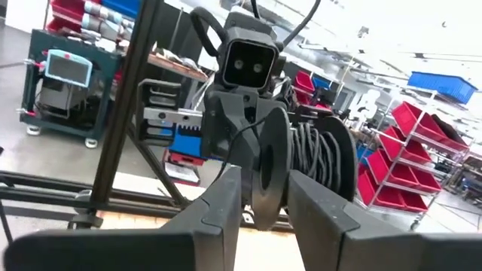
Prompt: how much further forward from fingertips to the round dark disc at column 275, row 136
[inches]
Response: 0.9

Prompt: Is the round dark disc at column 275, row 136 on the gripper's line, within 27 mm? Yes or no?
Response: Yes.

